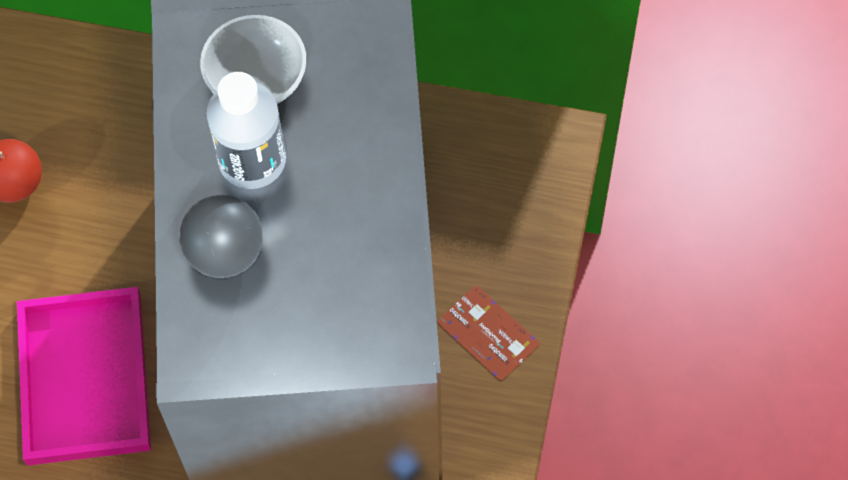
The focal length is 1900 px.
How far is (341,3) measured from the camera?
1624mm

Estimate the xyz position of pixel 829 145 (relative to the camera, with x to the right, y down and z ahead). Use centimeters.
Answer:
(61.3, -14.3, 286.7)

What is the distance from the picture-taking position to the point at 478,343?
5.893ft

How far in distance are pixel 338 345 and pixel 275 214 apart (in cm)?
12.6

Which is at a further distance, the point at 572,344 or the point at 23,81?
the point at 572,344

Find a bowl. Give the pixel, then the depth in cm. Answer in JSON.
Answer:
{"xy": [255, 54], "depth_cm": 160.0}

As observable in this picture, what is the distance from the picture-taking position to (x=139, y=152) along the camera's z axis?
1886 millimetres

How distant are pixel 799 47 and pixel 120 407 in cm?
152.0

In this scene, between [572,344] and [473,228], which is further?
[572,344]

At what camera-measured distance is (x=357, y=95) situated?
1.59 metres

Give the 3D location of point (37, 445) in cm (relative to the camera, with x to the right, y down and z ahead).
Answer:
(-35.8, 19.0, 175.8)

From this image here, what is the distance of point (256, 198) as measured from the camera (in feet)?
5.08

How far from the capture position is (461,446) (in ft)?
5.76

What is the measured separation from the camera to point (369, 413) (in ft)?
5.03

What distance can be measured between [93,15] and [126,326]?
82.8 centimetres

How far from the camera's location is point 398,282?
1516mm

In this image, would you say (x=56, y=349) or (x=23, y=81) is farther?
(x=23, y=81)

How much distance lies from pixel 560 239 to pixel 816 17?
4.152 feet

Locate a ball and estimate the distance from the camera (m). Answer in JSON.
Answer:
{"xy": [221, 236], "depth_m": 1.466}
